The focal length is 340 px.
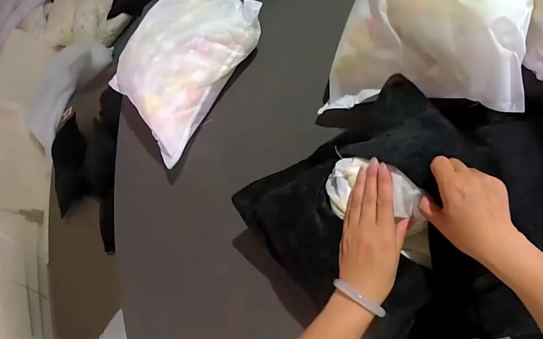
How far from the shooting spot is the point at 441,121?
40.4 centimetres

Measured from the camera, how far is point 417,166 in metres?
0.348

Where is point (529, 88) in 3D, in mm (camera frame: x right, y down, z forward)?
(429, -172, 464)

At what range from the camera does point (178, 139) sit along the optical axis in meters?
0.709

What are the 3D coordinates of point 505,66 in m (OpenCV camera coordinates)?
(0.297, -0.161, 0.369)

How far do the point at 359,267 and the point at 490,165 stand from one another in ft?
0.915

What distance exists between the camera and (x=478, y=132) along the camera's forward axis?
46.3cm

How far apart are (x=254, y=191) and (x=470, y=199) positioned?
31.4 cm

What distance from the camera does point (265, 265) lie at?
1.795 feet

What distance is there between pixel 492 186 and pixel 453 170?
44 mm

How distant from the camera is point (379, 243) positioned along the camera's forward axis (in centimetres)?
34.1

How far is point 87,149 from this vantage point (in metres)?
1.594

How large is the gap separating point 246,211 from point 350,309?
9.40 inches

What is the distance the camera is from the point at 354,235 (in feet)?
1.191

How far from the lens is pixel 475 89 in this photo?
41.7 centimetres

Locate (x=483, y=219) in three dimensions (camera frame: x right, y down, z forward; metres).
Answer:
(0.201, 0.042, 0.278)
